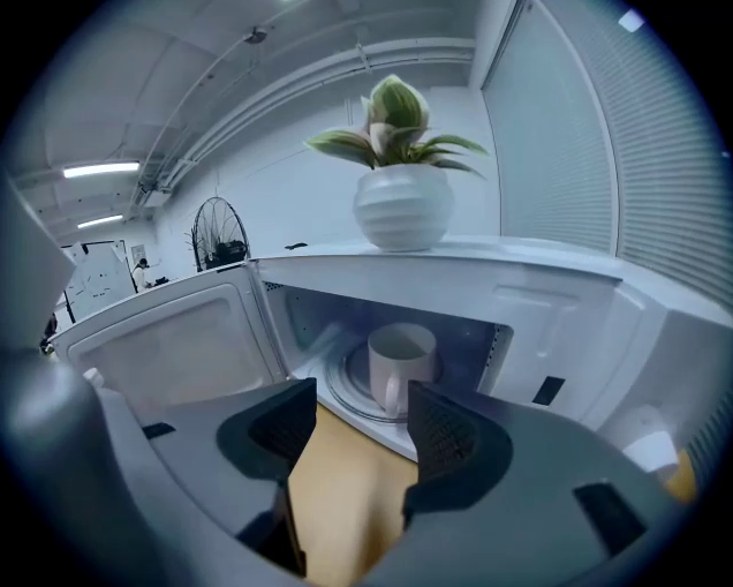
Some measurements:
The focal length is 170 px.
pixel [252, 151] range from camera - 180cm
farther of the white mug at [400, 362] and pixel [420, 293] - the white mug at [400, 362]
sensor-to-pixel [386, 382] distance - 18cm
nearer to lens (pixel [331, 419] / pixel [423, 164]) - pixel [423, 164]
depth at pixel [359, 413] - 21cm
